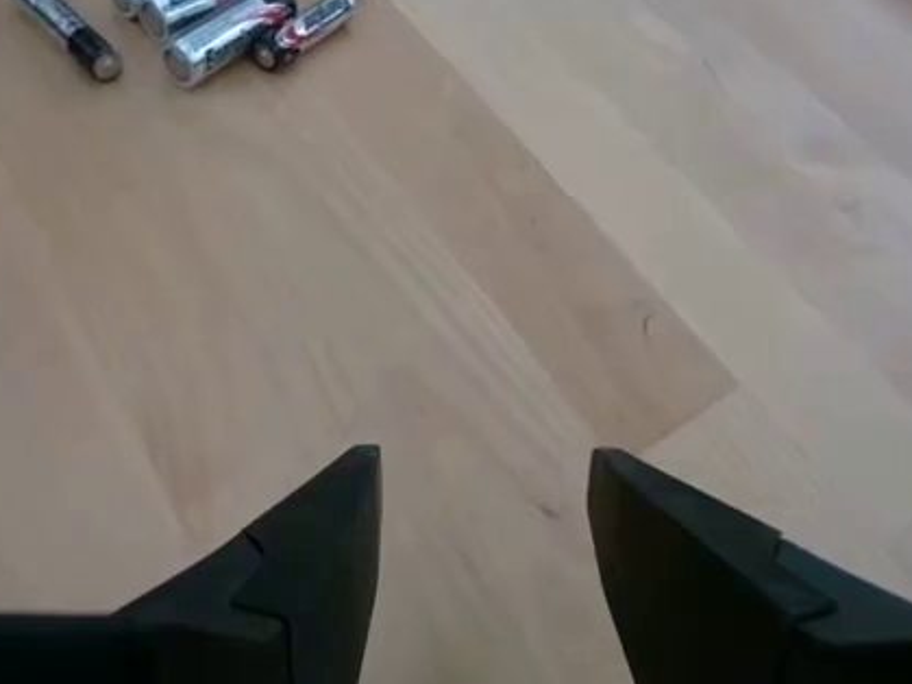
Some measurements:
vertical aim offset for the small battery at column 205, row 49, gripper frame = Up: 65 millimetres.
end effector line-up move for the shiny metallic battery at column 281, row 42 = Left: 56 millimetres and up: 67 millimetres.
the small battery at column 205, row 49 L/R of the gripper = Left.
